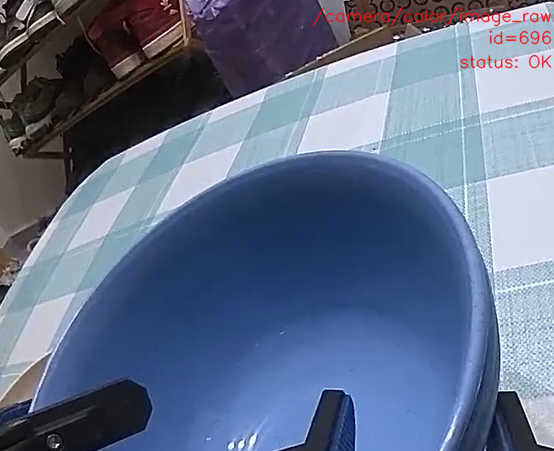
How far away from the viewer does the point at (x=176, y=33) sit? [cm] approx. 108.1cm
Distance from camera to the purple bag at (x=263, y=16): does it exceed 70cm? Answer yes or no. yes
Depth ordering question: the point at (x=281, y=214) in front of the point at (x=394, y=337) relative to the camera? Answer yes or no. no
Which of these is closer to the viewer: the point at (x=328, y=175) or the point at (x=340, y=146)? the point at (x=328, y=175)
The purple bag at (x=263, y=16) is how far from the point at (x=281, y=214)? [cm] approx. 85.7cm
